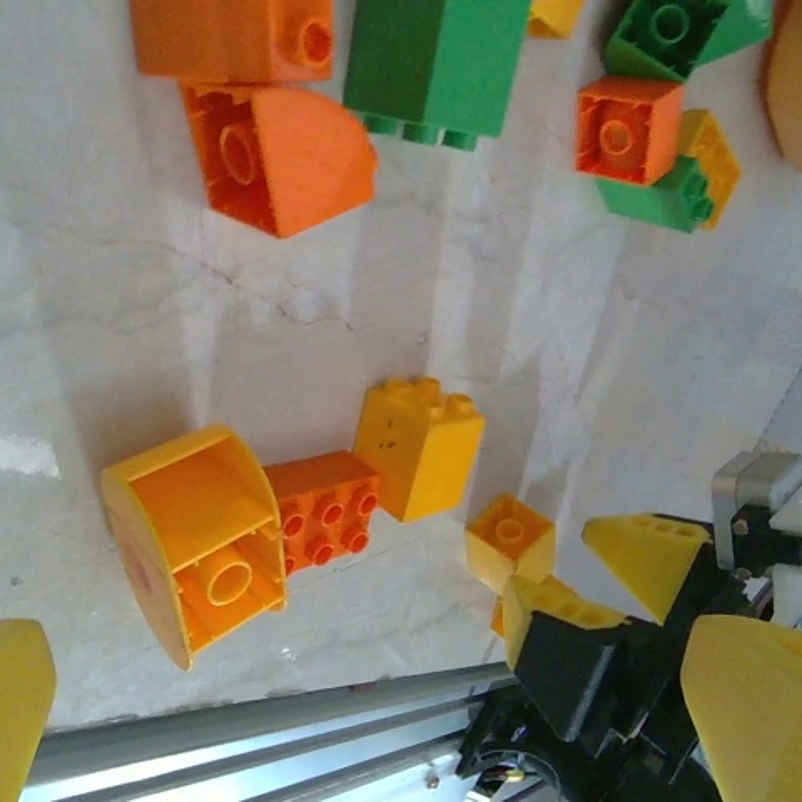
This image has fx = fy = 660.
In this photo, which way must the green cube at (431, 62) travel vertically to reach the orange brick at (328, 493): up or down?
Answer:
down
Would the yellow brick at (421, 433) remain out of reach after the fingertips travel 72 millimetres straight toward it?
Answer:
yes
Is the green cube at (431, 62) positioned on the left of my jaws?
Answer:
no
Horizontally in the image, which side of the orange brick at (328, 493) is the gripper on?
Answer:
right
